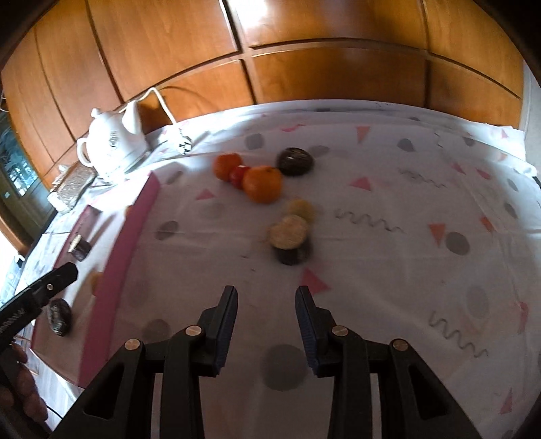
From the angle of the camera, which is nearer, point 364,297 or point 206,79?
point 364,297

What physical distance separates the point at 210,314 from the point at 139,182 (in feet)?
0.924

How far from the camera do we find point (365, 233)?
0.167 m

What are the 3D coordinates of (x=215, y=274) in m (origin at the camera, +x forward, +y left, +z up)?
(0.169, 0.042, -0.032)

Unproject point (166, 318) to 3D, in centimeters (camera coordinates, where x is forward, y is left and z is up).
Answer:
(14.7, 8.1, -6.7)

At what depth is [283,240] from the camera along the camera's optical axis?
0.498 ft

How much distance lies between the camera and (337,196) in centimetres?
20.3

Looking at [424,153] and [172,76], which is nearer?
[424,153]

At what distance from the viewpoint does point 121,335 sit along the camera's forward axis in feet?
0.461

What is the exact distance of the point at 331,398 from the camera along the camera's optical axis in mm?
92

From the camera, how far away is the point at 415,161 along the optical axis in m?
0.213

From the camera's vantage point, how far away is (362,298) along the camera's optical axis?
0.131 metres

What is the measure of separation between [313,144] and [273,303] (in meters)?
0.223

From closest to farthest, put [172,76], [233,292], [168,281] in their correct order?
[233,292] < [168,281] < [172,76]

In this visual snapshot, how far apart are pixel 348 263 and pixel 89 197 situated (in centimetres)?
58.2

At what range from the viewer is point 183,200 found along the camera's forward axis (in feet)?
0.814

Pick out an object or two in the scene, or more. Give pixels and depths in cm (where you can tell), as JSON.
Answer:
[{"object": "small yellow fruit", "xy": [301, 208], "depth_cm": 17.6}, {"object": "dark fruit", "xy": [59, 316]}, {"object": "cut stub", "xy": [290, 240], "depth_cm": 15.0}, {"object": "tomato", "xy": [238, 176], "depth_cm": 22.3}, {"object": "patterned tablecloth", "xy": [423, 220], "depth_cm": 16.0}]
